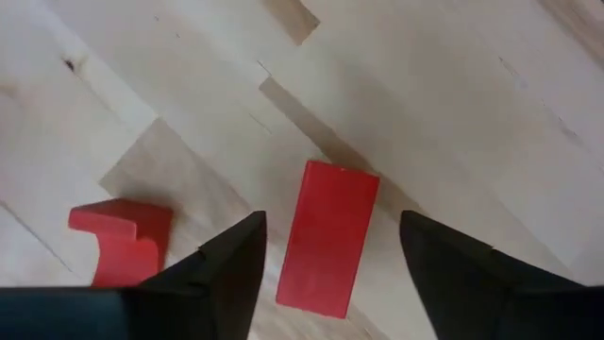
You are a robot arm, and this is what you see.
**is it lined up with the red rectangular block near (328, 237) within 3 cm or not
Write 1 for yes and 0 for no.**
1

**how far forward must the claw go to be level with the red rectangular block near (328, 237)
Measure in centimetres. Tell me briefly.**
1.2 cm or so.

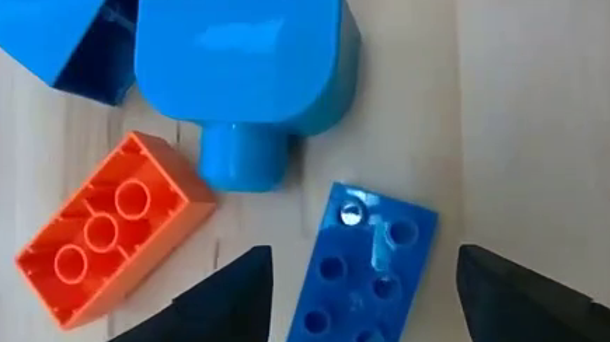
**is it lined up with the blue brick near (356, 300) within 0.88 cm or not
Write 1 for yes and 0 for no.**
0

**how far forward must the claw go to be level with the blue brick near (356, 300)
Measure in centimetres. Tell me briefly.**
1.6 cm or so.

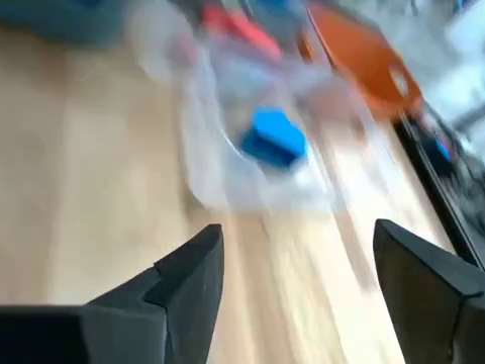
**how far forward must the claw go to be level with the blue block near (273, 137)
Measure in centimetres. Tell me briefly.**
21.6 cm or so.

